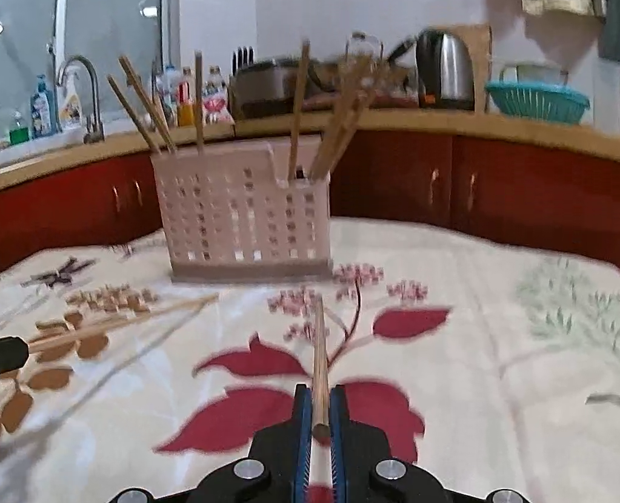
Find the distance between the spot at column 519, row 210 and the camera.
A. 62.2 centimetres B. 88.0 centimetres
A. 62.2 centimetres

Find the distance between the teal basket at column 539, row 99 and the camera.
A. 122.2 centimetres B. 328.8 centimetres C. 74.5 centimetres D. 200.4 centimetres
C. 74.5 centimetres

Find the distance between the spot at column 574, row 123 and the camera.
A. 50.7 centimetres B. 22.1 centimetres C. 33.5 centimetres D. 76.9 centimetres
D. 76.9 centimetres

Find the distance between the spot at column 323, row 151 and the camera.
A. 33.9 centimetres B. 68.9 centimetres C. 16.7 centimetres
A. 33.9 centimetres

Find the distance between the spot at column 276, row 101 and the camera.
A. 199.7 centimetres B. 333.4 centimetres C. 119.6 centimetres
C. 119.6 centimetres

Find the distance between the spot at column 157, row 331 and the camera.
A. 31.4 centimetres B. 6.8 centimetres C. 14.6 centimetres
A. 31.4 centimetres

